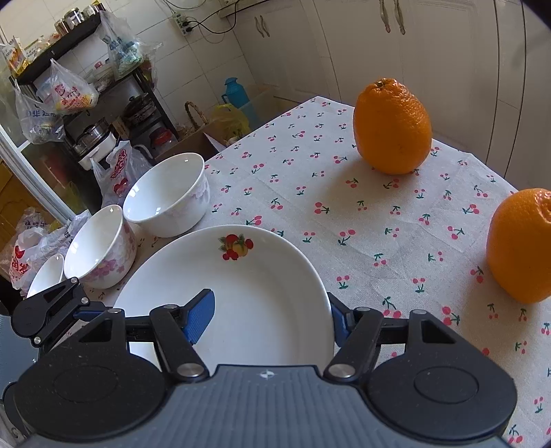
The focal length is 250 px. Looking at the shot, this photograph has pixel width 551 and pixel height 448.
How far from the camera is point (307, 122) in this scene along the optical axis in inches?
13.60

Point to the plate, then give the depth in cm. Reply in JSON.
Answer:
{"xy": [254, 276], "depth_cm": 16.3}

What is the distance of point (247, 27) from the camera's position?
3.900ft

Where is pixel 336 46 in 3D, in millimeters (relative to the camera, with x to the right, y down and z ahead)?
(301, -822, 853)

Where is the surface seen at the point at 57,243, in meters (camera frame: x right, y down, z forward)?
(-0.738, 0.022, 0.683)

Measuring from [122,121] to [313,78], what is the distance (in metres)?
1.106

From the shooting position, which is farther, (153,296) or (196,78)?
(196,78)

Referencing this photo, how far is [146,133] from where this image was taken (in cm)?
139.1

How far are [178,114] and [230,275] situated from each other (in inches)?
67.18

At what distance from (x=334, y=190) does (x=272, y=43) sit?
4.580 feet

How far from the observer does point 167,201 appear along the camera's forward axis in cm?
31.9

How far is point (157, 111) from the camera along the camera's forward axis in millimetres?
1289

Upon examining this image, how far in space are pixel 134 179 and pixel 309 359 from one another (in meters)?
1.256

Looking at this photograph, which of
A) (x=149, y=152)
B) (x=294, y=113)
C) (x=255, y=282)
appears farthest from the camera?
(x=149, y=152)

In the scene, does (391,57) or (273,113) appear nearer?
(391,57)

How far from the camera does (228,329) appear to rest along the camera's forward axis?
0.498 ft

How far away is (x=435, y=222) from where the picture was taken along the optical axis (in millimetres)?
188

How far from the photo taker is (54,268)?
28.5 centimetres

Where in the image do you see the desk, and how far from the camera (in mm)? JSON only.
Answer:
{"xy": [362, 220], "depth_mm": 217}
